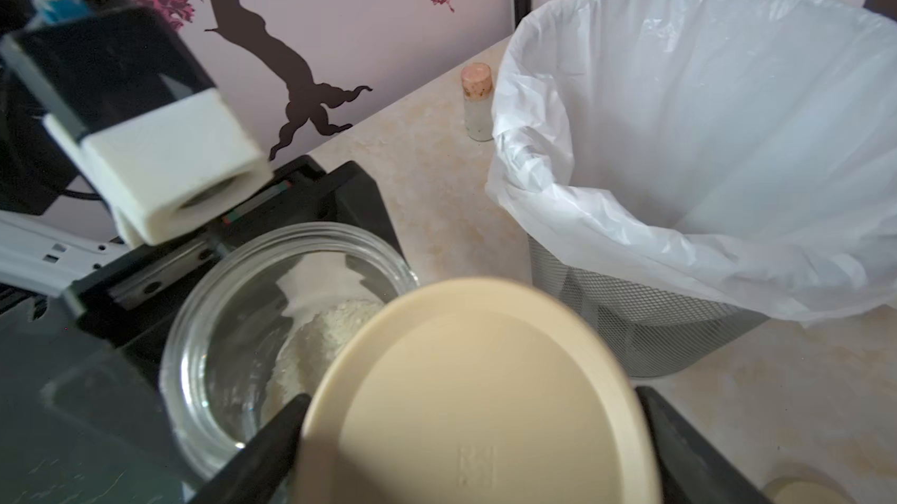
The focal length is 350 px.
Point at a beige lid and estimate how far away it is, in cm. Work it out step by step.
Pixel: (477, 430)
Opposite edges: (310, 408), (640, 408)
Apparent size = 640 − 310 = 330 px
Actual size ≈ 8.0 cm
Distance = focal length × actual size / apparent size = 350 × 8.0 / 330 = 8.5 cm
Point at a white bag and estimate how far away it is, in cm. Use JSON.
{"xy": [748, 147], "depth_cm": 30.4}
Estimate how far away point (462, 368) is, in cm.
9.1
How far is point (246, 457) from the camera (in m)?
0.071
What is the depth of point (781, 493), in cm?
30.8
